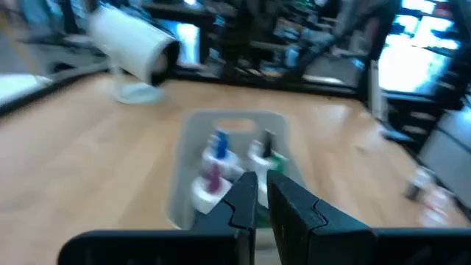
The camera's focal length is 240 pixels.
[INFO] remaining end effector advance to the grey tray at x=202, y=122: 21.7 cm
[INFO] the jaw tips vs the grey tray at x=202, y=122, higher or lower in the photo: Lower
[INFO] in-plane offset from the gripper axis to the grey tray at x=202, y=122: Left by 6.0 cm / down by 4.0 cm
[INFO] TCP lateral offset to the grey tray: Left by 6.0 cm
